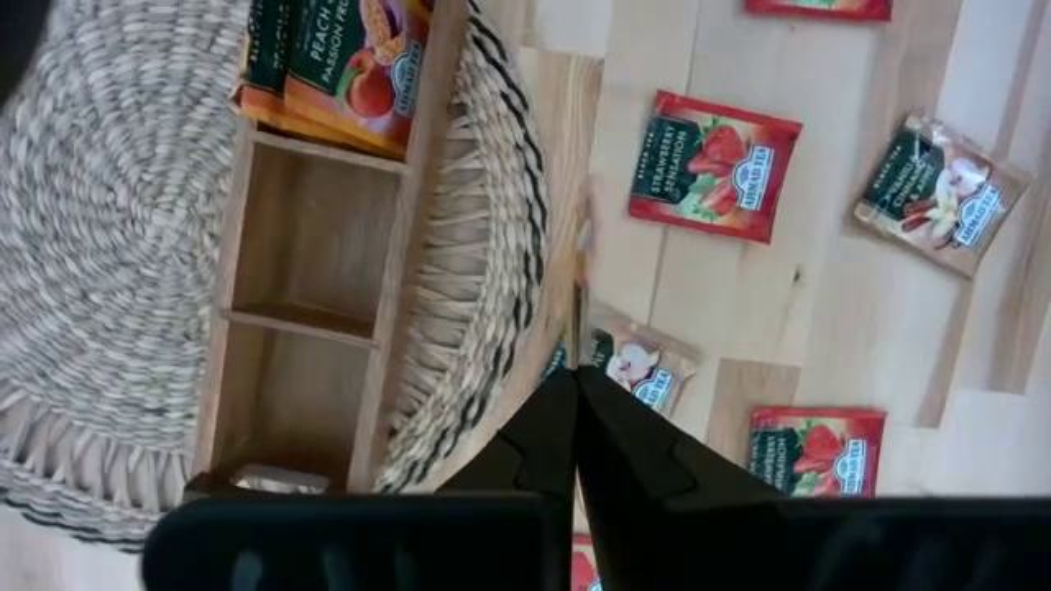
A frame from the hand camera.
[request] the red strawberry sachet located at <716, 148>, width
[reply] Roughly 7.4cm.
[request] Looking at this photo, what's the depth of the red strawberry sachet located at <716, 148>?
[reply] Around 27.3cm.
